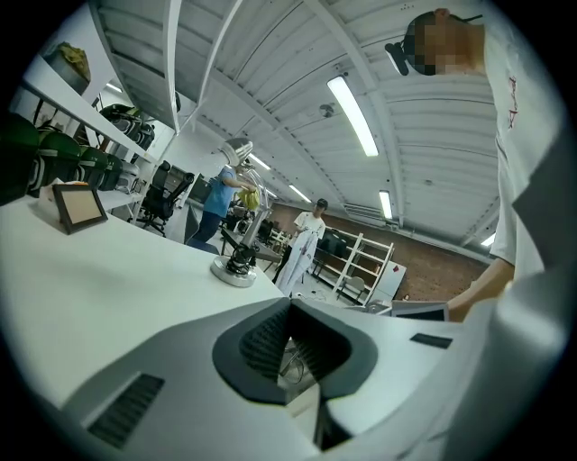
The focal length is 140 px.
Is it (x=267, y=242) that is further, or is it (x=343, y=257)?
(x=267, y=242)

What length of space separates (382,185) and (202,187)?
6004mm

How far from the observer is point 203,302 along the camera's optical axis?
8.98 inches

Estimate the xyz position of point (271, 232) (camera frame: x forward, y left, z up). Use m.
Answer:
(4.792, 0.562, -0.141)

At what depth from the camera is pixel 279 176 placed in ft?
15.688

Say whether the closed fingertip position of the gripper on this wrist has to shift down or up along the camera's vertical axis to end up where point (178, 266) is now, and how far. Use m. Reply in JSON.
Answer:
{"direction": "down", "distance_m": 0.042}

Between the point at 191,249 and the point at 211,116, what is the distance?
4.288 metres

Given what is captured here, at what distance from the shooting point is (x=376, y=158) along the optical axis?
2.065m

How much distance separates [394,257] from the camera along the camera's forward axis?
3.551m

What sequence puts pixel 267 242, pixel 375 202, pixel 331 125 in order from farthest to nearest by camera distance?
pixel 267 242, pixel 375 202, pixel 331 125

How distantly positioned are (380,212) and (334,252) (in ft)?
6.421

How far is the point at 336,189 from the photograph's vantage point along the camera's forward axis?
13.127ft

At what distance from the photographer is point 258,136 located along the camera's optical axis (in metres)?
3.107

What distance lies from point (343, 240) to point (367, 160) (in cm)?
269.0

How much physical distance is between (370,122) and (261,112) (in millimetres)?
1896

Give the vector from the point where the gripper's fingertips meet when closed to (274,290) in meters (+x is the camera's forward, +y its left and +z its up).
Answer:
(0.339, 0.054, -0.163)

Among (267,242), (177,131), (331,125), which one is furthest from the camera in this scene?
(267,242)

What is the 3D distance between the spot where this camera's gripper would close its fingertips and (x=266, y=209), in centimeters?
31.9

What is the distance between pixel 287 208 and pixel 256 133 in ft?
8.909

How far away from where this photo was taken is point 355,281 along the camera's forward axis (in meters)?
3.063

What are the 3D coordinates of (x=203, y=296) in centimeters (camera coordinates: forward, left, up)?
(24.3, 17.8, -14.4)

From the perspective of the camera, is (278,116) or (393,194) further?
(393,194)

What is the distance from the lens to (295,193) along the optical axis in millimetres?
4748

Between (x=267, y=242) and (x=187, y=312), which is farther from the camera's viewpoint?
(x=267, y=242)

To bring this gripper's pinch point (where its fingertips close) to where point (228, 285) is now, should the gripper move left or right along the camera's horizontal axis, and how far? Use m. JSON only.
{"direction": "left", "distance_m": 0.169}

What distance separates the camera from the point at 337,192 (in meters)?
4.069

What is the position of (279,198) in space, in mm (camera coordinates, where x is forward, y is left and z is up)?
(5162, 297, 1173)
